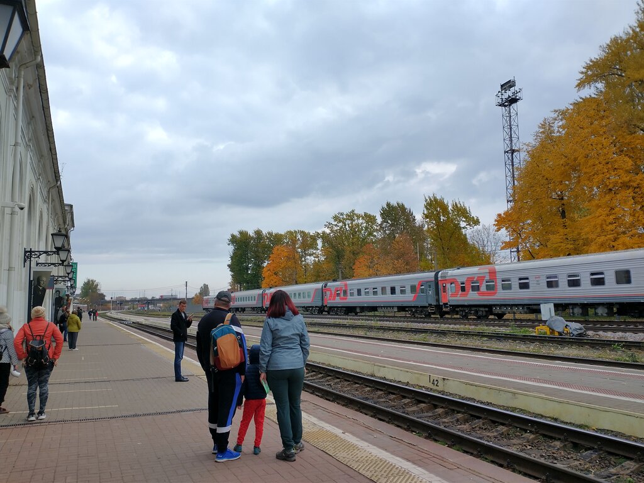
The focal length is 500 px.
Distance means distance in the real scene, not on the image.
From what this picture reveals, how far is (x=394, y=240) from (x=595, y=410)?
51362 mm

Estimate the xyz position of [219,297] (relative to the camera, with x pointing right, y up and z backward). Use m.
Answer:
(-1.13, -0.62, -5.44)

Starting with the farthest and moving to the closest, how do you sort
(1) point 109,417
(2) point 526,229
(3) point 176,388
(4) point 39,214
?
(2) point 526,229 > (4) point 39,214 > (3) point 176,388 > (1) point 109,417

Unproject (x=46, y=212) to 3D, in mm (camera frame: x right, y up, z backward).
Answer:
(-13269, 1380, -23969)

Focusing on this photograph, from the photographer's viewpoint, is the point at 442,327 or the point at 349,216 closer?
the point at 442,327

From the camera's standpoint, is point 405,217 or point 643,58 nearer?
point 643,58

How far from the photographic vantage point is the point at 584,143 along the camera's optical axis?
2494 cm

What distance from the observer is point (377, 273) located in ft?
171

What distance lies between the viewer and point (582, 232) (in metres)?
24.5

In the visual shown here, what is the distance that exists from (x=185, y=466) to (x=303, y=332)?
69.5 inches

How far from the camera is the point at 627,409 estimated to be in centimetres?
740

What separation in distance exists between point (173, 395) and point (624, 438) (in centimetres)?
692

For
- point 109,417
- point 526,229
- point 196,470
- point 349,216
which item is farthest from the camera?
point 349,216

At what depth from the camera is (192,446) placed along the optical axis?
5.68m

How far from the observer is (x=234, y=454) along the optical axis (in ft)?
17.0

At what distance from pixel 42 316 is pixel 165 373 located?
4.92 meters

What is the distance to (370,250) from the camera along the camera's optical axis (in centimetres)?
5841

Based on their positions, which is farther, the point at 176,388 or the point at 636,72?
the point at 636,72

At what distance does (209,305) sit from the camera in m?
68.1

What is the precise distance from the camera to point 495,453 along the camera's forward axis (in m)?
5.57

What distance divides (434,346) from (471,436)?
1013 centimetres

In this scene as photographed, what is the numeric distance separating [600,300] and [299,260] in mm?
52496

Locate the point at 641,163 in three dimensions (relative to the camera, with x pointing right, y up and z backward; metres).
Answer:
(15.38, 3.77, -23.91)
